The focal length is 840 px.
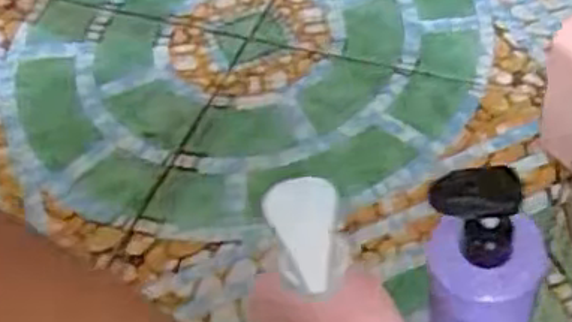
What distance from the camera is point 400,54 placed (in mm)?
719

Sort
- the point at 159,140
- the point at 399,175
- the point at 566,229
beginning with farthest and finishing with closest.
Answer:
the point at 159,140
the point at 399,175
the point at 566,229

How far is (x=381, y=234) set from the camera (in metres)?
0.60

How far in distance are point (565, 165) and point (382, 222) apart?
0.484 ft

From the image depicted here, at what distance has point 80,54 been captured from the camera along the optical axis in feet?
2.60

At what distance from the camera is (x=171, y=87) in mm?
744

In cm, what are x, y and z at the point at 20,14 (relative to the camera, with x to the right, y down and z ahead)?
(-24.8, -13.8, 84.5)

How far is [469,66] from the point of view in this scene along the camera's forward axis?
69.7cm

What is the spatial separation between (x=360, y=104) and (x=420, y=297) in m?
0.20

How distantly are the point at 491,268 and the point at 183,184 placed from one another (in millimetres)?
308

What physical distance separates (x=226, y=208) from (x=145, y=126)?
0.12 meters

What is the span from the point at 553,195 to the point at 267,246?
8.33 inches

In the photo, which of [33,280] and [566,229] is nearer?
[33,280]

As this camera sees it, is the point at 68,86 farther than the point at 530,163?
Yes

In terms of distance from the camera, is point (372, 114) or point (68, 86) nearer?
point (372, 114)

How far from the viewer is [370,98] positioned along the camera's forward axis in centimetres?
69.0

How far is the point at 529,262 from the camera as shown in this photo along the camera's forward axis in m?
0.41

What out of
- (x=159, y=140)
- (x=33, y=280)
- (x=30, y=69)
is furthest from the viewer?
(x=30, y=69)

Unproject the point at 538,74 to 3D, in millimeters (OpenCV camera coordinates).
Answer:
(207, -72, 673)

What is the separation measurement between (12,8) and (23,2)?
0.01 meters

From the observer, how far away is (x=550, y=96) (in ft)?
1.99

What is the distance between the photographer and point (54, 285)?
23.7cm

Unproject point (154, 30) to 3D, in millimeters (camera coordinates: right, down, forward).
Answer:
(-118, -119, 803)
